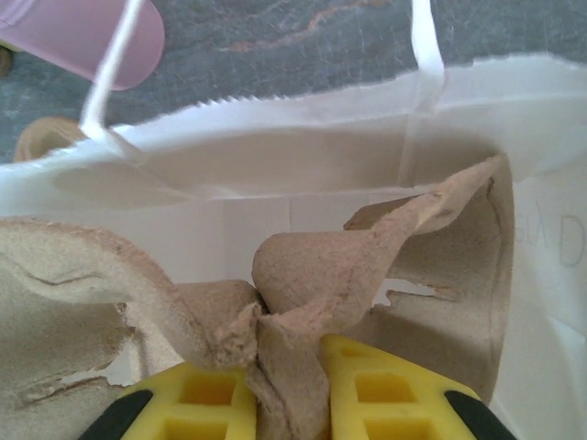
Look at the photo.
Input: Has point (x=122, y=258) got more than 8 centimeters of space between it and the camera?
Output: No
